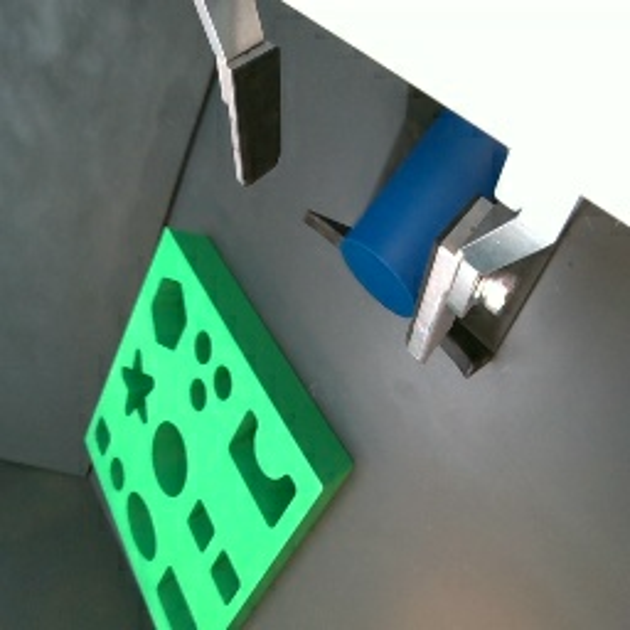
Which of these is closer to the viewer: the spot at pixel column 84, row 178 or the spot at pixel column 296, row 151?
spot at pixel column 296, row 151
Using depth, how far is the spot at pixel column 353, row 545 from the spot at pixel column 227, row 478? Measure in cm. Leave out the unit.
11.0
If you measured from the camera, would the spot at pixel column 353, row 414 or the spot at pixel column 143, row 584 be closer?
spot at pixel column 353, row 414
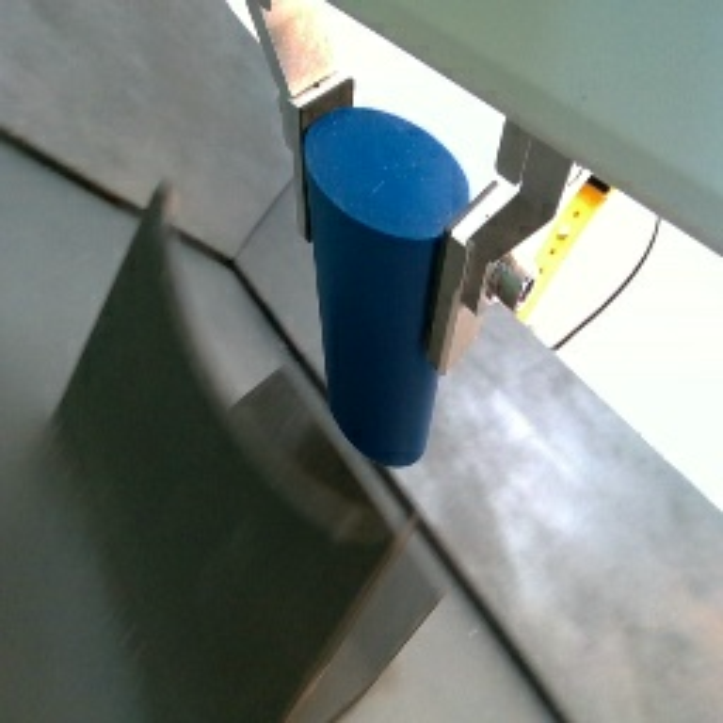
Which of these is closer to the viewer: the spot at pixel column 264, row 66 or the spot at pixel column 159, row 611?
spot at pixel column 159, row 611
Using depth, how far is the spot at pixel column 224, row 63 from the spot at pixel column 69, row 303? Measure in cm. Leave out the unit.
30.9
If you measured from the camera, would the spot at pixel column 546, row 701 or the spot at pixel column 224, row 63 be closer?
spot at pixel column 546, row 701
